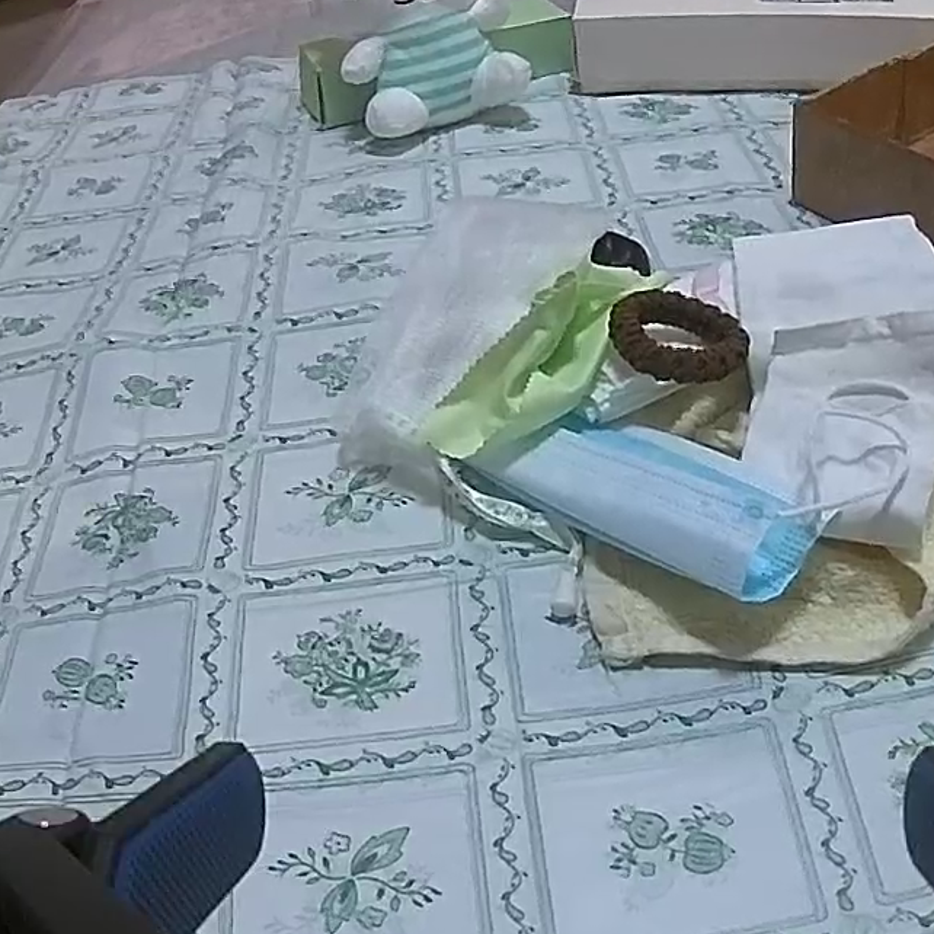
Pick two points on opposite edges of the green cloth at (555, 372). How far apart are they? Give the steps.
Actual size ≈ 3.9 cm
Edges: (510, 330), (584, 398)
Size in the image = √((584 − 510)² + (398 − 330)²) = 100 px
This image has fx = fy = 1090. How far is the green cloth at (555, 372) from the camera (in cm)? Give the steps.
Depth = focal length × actual size / size in the image = 1090 × 3.9 / 100 = 42.5 cm
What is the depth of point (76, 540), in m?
0.431
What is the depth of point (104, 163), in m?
0.697
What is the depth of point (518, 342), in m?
0.418
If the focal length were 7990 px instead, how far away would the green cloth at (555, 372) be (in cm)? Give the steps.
Depth = focal length × actual size / size in the image = 7990 × 3.9 / 100 = 311.6 cm
